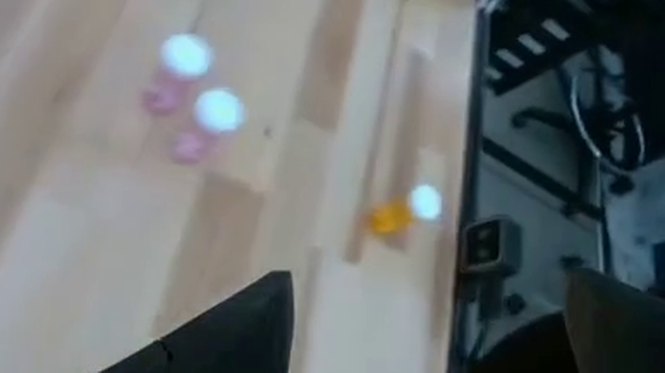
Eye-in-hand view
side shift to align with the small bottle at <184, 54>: left by 0.12 metres
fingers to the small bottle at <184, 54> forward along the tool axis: 0.24 metres
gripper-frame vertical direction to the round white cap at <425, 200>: down
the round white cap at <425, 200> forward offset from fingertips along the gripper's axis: 0.29 metres
